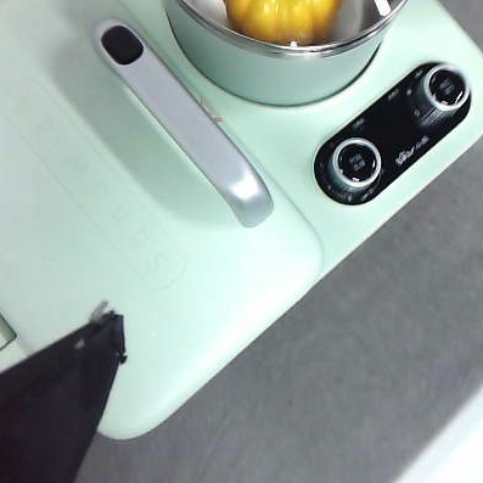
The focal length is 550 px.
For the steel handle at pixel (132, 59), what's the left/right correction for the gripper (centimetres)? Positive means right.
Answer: -10.4
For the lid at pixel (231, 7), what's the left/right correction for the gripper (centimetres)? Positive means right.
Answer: -5.7
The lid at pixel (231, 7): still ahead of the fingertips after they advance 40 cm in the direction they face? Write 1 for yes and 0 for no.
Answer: 0
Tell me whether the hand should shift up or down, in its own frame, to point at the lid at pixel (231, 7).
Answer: up
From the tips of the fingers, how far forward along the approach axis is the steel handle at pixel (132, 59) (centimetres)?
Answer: 19.9
